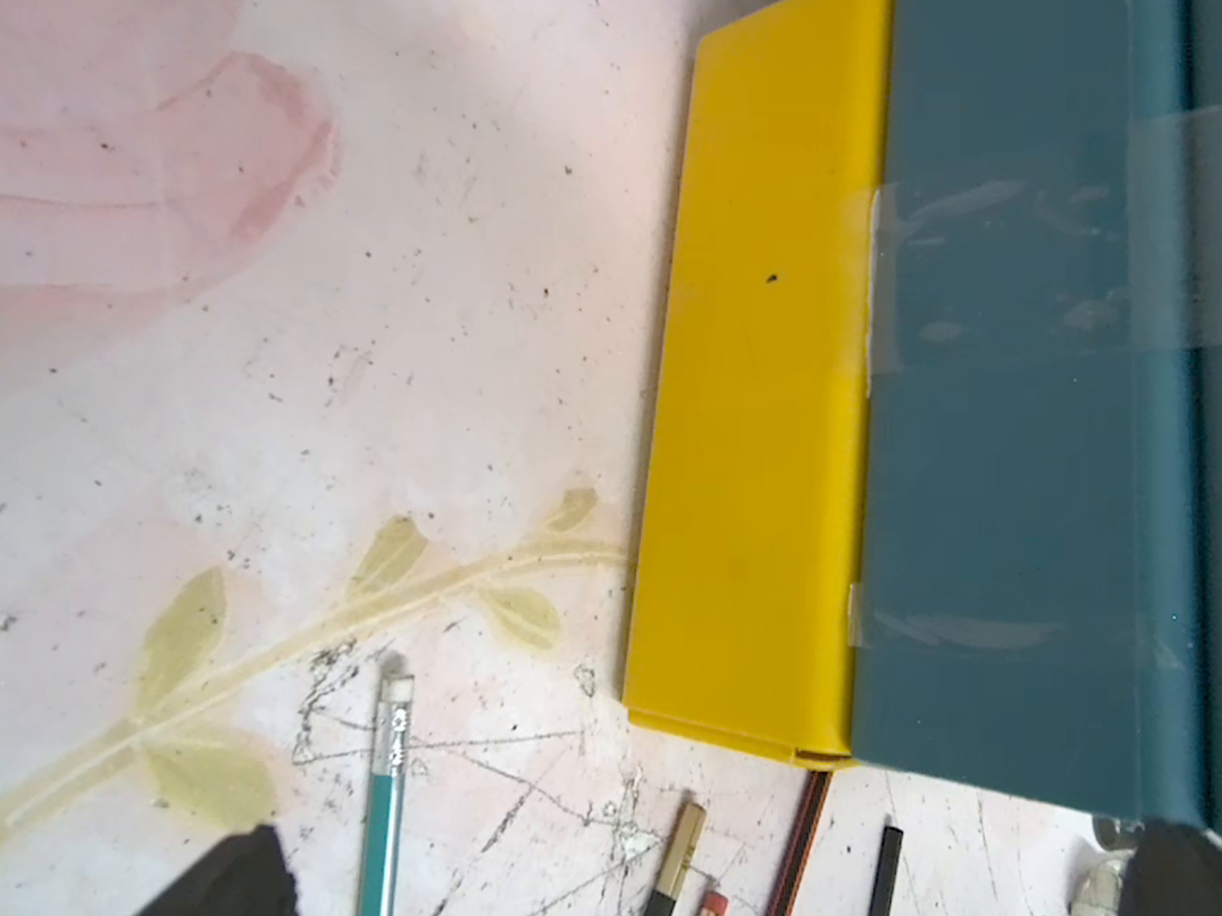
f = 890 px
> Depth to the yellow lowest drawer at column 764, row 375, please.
0.242 metres
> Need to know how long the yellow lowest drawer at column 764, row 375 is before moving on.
0.202 metres
